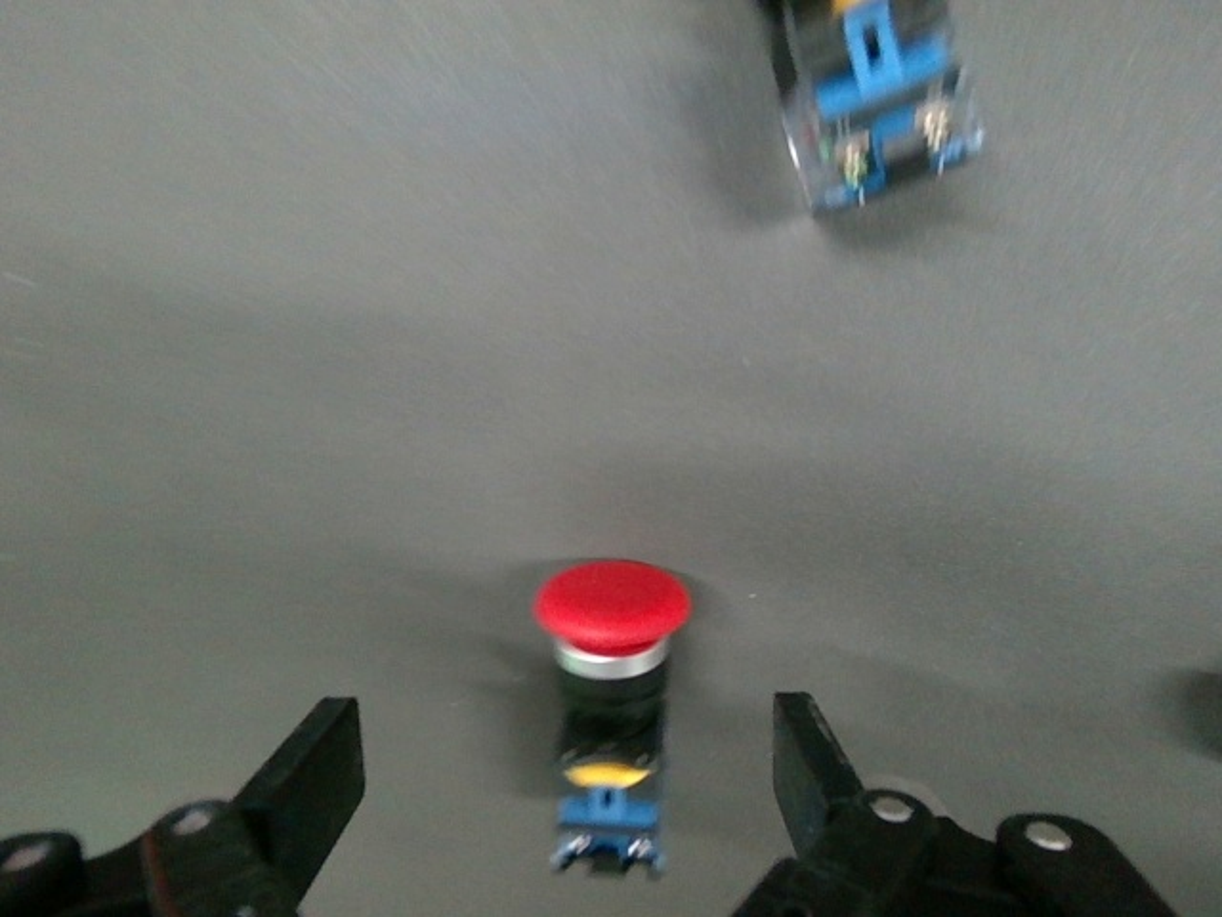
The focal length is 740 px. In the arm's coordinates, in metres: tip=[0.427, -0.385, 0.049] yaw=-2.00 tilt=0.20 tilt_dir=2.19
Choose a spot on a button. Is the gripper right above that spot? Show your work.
Button: pixel (613, 698)
Spot straight below the gripper: (587, 680)
Offset right in the picture ≈ 0.007 m
Offset up in the picture ≈ -0.005 m
Picture right, in the arm's axes = (cos(yaw), sin(yaw)) = (cos(-2.00), sin(-2.00)) = (-0.416, -0.909)
Picture up, in the arm's axes = (-sin(yaw), cos(yaw)) = (0.909, -0.416)
Move = offset right * picture right + offset up * picture up = 0.007 * (-0.416, -0.909) + (-0.005) * (0.909, -0.416) = (-0.007, -0.004) m
Goal = tip + move = (0.427, -0.385) + (-0.007, -0.004) = (0.420, -0.389) m
Length of the move = sqrt((-0.007)^2 + (-0.004)^2) = 0.008 m
Lined up (within 0.02 m)? 0.008 < 0.02, so yes
